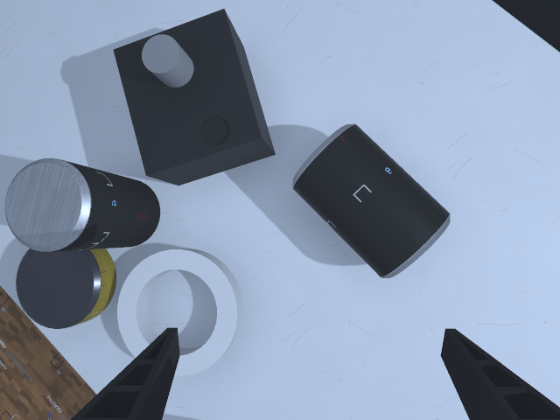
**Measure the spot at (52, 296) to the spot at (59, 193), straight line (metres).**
0.138 m

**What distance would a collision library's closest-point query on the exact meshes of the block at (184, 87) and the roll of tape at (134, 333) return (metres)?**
0.061 m

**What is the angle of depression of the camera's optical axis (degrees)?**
81 deg

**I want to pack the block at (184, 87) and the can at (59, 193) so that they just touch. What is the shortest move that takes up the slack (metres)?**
0.023 m

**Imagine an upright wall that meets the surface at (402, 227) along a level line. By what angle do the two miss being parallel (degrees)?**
90 deg

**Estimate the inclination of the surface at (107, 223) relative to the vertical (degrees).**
0 deg

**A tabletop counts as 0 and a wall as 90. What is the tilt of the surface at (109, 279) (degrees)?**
90 deg

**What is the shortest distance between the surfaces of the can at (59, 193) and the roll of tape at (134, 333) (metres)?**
0.018 m

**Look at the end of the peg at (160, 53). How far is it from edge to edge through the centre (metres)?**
0.029 m

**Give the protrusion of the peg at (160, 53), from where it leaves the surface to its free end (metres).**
0.030 m

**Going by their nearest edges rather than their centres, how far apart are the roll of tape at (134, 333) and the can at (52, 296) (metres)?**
0.016 m

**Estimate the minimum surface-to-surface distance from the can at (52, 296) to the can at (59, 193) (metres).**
0.008 m

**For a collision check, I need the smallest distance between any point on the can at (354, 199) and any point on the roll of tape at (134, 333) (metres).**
0.096 m

